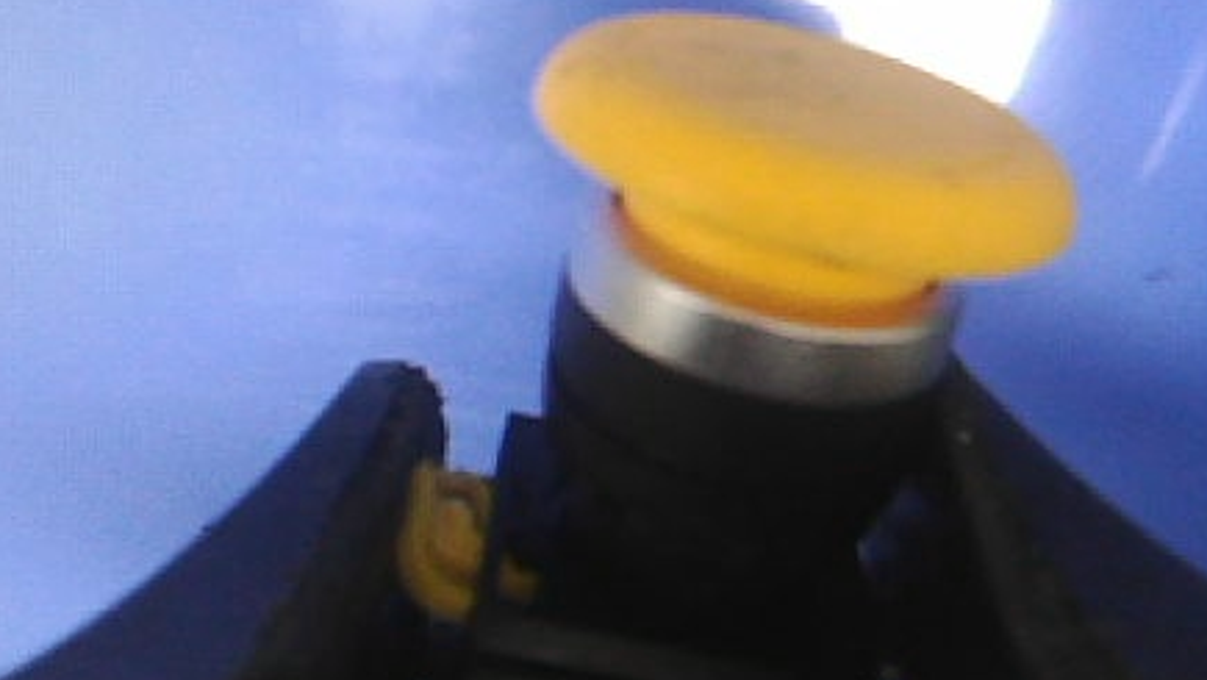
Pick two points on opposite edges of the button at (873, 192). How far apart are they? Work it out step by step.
True span ≈ 4.4 cm
Edge pixels: (540, 116), (1070, 238)
Apparent span = √((1070 - 540)² + (238 - 116)²) = 544 px
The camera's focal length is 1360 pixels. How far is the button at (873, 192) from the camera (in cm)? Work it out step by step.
Depth = focal length × true span / apparent span = 1360 × 4.4 / 544 = 11.0 cm
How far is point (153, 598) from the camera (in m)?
0.083
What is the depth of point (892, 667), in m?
0.114
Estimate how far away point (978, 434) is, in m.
0.105
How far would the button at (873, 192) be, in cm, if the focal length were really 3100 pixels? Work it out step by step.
Depth = focal length × true span / apparent span = 3100 × 4.4 / 544 = 25.1 cm
